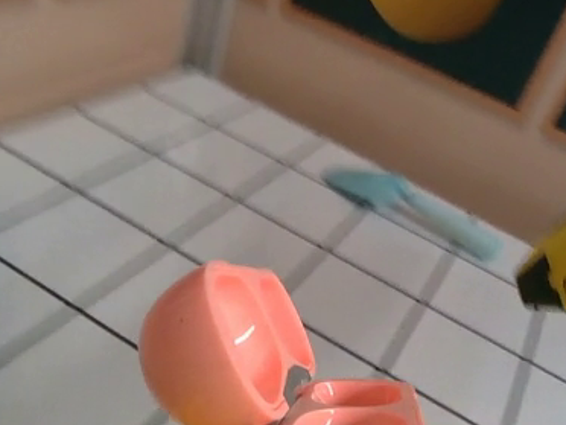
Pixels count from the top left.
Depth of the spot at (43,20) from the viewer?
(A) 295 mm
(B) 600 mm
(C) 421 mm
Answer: B
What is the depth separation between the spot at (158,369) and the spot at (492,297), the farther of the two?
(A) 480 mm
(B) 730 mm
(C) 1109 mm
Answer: A
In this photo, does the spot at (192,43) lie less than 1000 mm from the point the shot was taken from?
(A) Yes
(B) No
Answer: A
